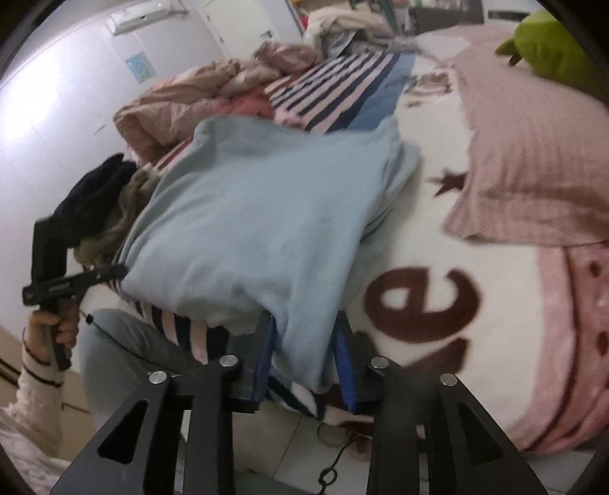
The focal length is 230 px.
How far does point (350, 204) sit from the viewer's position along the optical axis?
0.158 m

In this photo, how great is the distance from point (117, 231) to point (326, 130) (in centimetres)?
44.2

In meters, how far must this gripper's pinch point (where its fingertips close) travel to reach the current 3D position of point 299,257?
0.037

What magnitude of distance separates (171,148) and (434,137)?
0.854 metres

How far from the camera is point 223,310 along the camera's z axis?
0.137 metres

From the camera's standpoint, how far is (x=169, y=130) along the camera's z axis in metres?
0.650

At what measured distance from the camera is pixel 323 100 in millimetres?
461

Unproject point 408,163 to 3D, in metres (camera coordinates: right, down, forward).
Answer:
(0.102, -0.090, 0.192)

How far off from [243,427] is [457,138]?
2.658 ft

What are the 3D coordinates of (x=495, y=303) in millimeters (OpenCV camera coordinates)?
(120, 28, 105)

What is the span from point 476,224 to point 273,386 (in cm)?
19.4

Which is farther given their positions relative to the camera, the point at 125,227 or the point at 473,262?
the point at 125,227

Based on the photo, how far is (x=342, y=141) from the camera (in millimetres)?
240

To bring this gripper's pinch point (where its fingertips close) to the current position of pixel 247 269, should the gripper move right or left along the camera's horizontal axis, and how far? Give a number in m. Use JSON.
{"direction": "left", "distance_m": 0.032}

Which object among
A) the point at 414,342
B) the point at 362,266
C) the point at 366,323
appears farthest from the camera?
the point at 362,266

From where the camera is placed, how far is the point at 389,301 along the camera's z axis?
14.3 centimetres

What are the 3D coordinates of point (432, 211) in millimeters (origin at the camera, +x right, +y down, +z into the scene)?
(109, -38, 169)

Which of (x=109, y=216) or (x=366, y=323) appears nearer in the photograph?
(x=366, y=323)

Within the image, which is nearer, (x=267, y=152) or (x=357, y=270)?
(x=357, y=270)

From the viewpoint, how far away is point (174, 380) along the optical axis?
66 mm

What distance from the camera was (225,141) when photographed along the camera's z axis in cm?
29.6

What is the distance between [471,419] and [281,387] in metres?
0.136

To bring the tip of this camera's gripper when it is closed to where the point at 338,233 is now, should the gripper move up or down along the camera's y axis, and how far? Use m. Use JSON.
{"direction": "up", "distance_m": 0.052}

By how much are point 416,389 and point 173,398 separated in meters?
0.080

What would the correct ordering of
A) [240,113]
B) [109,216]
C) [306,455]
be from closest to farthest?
[240,113], [109,216], [306,455]

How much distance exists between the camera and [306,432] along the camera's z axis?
478 mm

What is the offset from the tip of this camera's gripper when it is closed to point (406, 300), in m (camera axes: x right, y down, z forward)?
(0.067, -0.009, 0.009)
